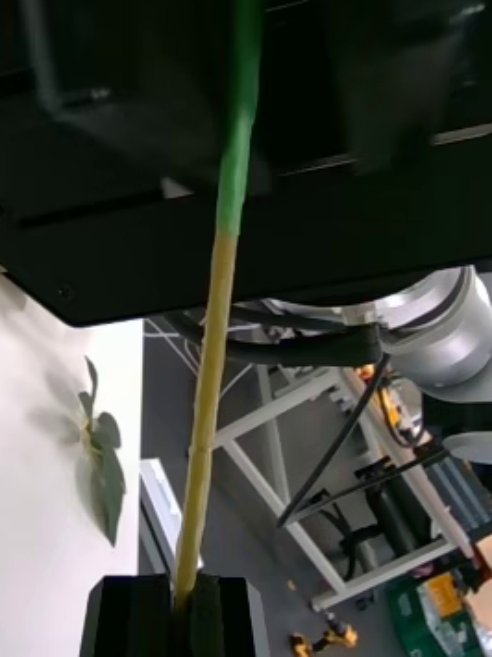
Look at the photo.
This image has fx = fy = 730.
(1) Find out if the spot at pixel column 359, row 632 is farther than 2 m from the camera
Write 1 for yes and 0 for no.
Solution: 1
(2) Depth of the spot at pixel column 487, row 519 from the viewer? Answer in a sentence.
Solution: I'd estimate 3.44 m.
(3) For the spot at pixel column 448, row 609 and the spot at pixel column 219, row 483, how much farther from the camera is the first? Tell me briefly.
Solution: Just about 1.85 m.
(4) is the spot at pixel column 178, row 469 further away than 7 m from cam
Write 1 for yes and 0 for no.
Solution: 0
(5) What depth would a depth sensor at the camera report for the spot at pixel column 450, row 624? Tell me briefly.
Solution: Around 4.88 m.
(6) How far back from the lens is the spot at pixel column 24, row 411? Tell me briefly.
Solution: 0.57 m.
